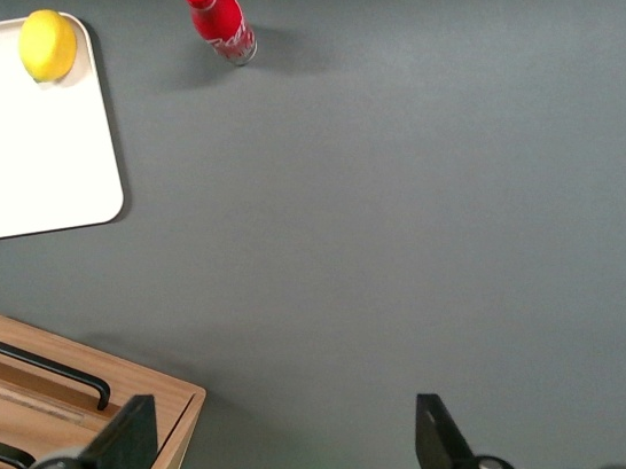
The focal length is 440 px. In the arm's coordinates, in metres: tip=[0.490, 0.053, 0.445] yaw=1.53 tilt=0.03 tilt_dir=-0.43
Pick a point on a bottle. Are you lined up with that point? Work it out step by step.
Bottle: at (216, 12)
Spot straight below the gripper: (307, 238)
Error right in the picture ~ -0.078 m
Error up in the picture ~ 0.237 m
Picture right, in the arm's axes = (cos(yaw), sin(yaw)) = (cos(1.53), sin(1.53)) = (0.041, 0.999)
Picture up, in the arm's axes = (-sin(yaw), cos(yaw)) = (-0.999, 0.041)
Move = error right * picture right + error up * picture up = -0.078 * (0.041, 0.999) + 0.237 * (-0.999, 0.041) = (-0.240, -0.068) m
Goal = tip + move = (0.490, 0.053) + (-0.240, -0.068) = (0.250, -0.015) m
Distance to move = sqrt((-0.240)**2 + (-0.068)**2) = 0.249 m
Lined up (within 0.02 m)? 0.249 >= 0.02, so no
